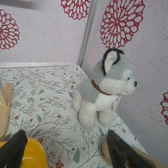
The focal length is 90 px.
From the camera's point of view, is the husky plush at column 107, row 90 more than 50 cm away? no
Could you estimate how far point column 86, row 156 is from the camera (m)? about 0.264 m
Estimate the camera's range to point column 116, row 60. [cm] about 24.2 cm
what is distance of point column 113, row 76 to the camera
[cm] about 24.6 cm
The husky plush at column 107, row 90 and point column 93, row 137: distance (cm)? about 15.2 cm
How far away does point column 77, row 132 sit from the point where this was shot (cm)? about 30.3 cm
